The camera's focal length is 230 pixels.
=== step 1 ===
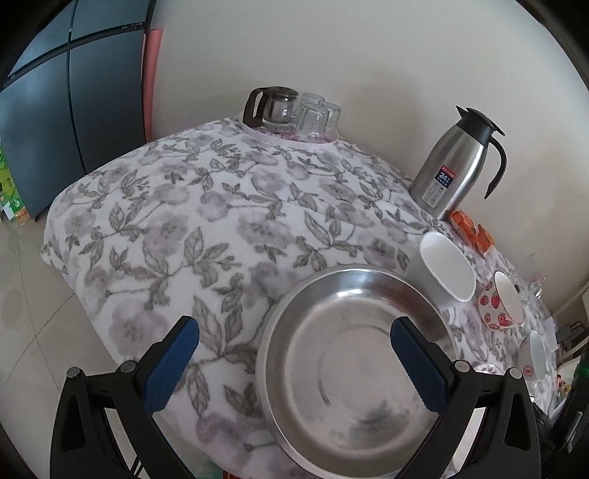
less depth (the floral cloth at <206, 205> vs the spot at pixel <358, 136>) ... the floral cloth at <206, 205>
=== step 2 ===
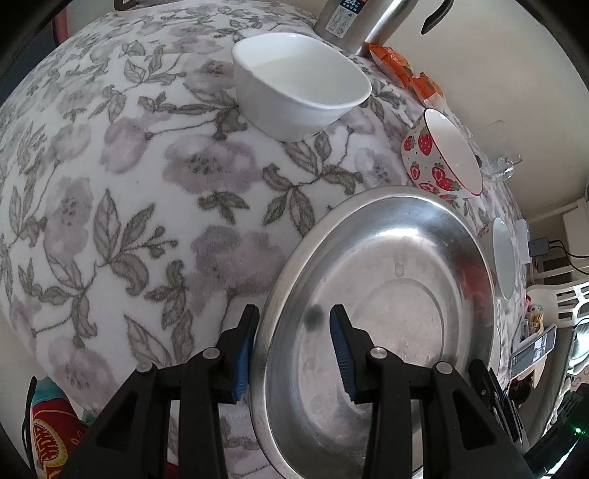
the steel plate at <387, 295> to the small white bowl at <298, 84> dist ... 22.5 cm
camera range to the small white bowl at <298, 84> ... 19.5 cm
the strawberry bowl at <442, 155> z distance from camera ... 16.4 cm
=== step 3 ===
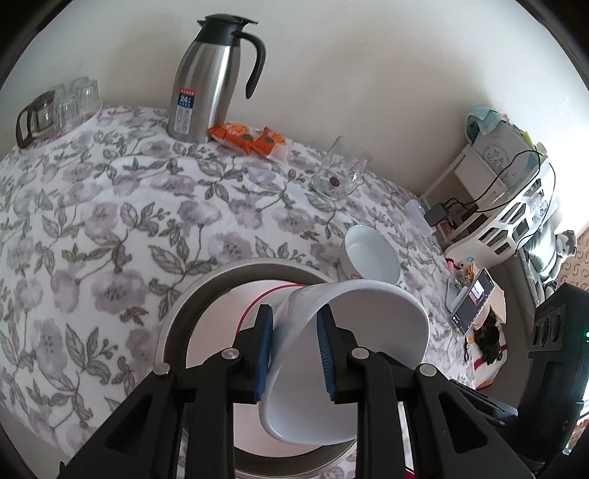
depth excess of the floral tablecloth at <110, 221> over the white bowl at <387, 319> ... 9.7 cm
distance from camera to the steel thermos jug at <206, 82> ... 29.4 cm
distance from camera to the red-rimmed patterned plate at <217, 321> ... 18.9 cm
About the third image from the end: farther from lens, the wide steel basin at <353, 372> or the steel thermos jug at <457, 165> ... the steel thermos jug
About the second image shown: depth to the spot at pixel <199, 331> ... 13.3 cm
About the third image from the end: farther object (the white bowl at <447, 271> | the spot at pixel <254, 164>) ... the spot at pixel <254, 164>
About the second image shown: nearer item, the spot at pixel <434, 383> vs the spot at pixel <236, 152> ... the spot at pixel <434, 383>
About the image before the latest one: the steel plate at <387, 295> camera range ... 15.3 cm
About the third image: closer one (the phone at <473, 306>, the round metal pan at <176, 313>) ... the round metal pan
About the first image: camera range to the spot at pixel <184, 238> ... 25.5 cm
